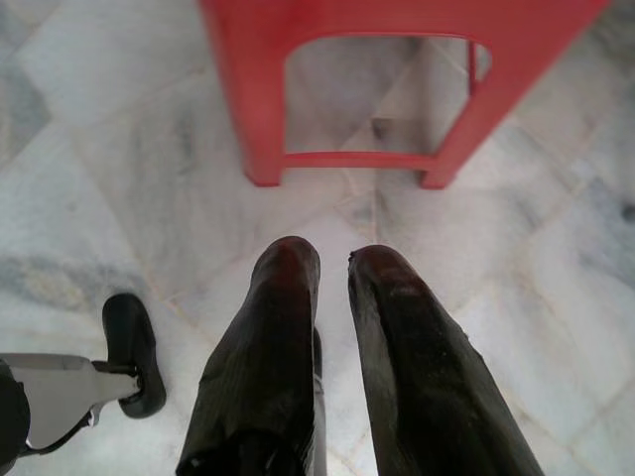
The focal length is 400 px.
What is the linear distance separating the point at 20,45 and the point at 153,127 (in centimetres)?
27.8

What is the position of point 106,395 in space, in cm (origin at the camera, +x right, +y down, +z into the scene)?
(-23.5, 18.7, 45.5)

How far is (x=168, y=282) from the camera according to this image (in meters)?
0.659

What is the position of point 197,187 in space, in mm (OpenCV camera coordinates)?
(-194, -71, 670)

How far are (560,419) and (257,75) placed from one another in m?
0.698

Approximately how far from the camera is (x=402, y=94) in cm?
67.1

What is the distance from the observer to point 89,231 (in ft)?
2.197

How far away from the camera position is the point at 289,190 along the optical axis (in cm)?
66.6

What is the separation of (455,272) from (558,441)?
318mm

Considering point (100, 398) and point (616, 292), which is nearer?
point (100, 398)

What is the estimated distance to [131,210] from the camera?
26.38 inches

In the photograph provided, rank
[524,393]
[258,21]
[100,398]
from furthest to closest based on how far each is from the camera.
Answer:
[524,393], [100,398], [258,21]

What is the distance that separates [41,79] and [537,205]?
34.25 inches

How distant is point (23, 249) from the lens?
671 mm

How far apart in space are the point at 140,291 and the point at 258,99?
17.13 inches

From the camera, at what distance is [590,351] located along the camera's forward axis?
651 mm

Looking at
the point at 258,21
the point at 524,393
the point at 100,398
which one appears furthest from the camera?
the point at 524,393

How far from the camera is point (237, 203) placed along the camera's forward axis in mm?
666

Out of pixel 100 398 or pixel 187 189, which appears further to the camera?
pixel 187 189

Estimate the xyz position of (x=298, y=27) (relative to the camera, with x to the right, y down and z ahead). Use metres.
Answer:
(-0.010, -0.133, 0.262)

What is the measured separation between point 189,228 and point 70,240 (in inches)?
7.85

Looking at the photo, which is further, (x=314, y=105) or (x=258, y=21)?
(x=314, y=105)

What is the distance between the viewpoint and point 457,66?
67.8cm
